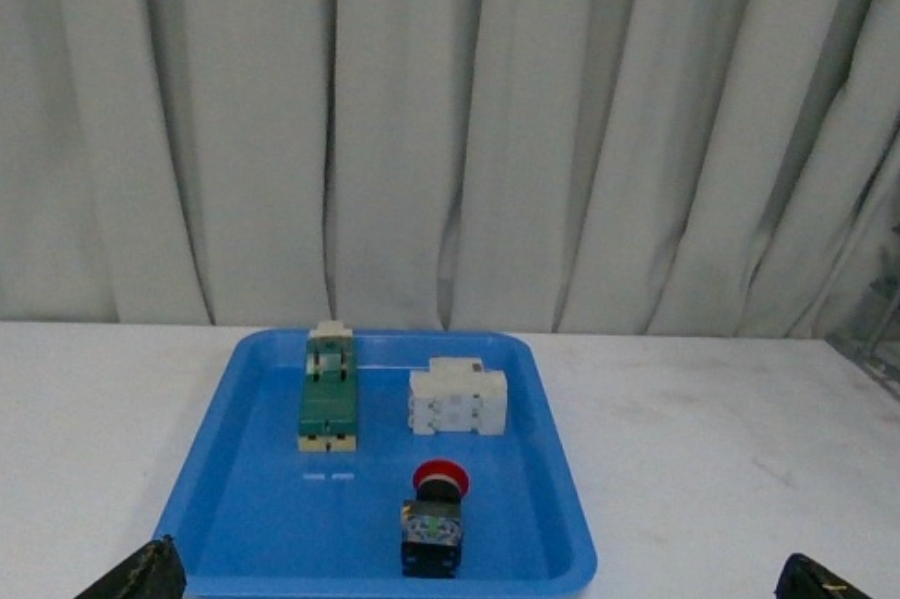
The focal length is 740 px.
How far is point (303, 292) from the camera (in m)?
0.719
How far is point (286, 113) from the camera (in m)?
0.612
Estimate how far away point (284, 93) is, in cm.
60.2
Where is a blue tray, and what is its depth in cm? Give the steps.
Position in the image: (273, 520)
Opposite edges: (186, 464), (567, 468)
Size in the image = sqrt((567 - 186)^2 + (468 - 464)^2) = 381 px
True size ≈ 25.9 cm
Distance from the camera = focal length * true size / size in the image = 740 * 25.9 / 381 = 50.3 cm
